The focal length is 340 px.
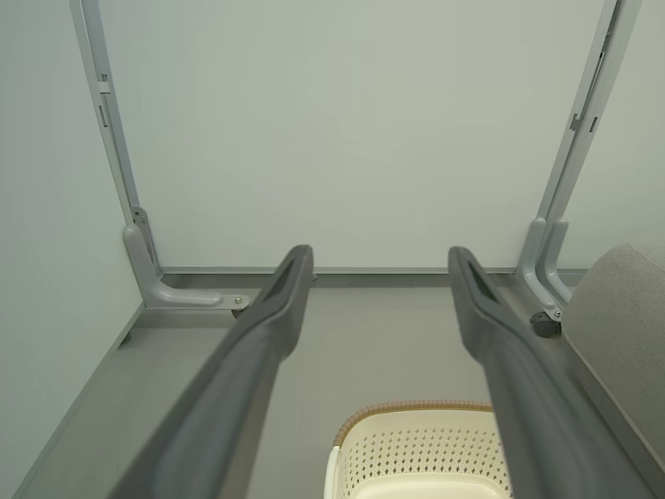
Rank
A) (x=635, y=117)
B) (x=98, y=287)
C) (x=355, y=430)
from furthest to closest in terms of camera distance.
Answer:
1. (x=635, y=117)
2. (x=98, y=287)
3. (x=355, y=430)

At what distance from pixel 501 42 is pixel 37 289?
86.9 centimetres

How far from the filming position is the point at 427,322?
0.819 meters

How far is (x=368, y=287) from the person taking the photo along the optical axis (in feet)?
3.086

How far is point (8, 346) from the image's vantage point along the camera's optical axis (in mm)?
427

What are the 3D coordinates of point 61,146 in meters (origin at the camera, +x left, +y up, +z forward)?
(0.376, 0.143, 0.494)

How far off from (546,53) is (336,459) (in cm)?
81.7

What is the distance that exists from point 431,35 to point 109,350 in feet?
2.713

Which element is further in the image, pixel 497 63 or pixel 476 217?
pixel 476 217

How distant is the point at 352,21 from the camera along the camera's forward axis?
606mm

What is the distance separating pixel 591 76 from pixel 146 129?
3.077ft

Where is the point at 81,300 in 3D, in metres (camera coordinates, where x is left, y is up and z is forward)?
(0.386, -0.078, 0.556)

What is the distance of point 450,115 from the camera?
69.4 centimetres

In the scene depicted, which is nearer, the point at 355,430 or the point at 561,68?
the point at 355,430

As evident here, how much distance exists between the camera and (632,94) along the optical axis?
667 millimetres

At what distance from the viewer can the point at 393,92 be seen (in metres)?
0.670

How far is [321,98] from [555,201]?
2.063ft

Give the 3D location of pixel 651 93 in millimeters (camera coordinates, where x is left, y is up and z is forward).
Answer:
(-724, 355, 664)

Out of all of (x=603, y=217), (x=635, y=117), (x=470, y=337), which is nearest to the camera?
(x=470, y=337)

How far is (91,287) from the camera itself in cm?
58.0

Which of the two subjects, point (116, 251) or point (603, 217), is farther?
point (603, 217)

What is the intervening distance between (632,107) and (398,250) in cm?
63.8

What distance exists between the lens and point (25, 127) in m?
0.431
